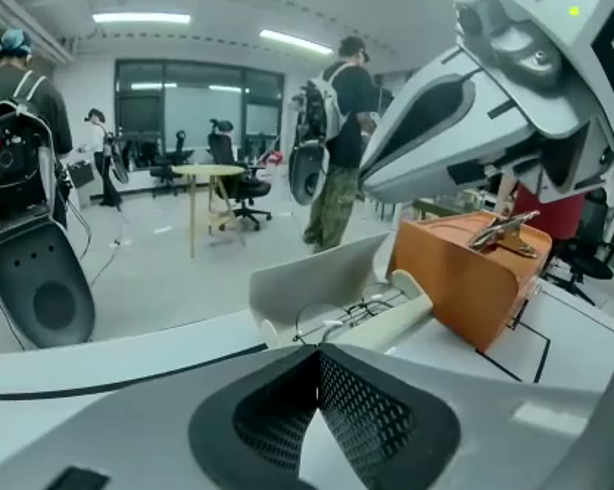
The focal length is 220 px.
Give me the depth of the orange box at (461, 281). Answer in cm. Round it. ~19 cm
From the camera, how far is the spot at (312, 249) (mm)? ~2217 mm
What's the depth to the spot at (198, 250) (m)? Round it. ~1.99 m
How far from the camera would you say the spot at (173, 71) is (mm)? ~3296 mm
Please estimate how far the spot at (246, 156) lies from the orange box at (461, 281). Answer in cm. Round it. ~528 cm
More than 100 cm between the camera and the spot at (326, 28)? yes
